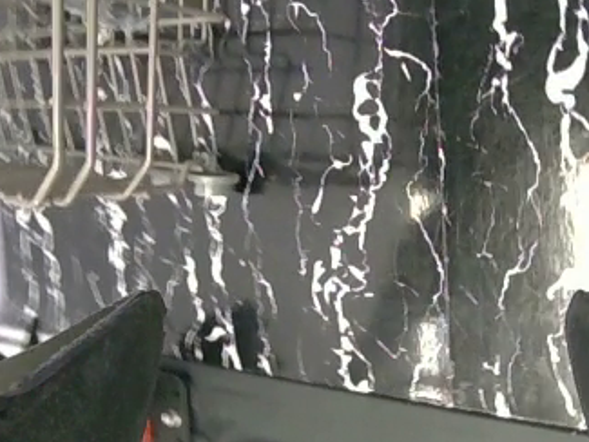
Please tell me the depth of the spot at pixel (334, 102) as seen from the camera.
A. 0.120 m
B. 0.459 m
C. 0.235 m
B
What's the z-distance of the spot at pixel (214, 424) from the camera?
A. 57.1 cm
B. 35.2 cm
A
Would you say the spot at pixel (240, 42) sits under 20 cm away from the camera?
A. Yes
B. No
B
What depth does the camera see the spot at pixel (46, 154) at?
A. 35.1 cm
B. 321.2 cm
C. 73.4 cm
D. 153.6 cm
C
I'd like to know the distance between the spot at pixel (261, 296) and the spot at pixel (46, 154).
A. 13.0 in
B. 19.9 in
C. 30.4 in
A
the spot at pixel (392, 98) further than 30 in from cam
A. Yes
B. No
B
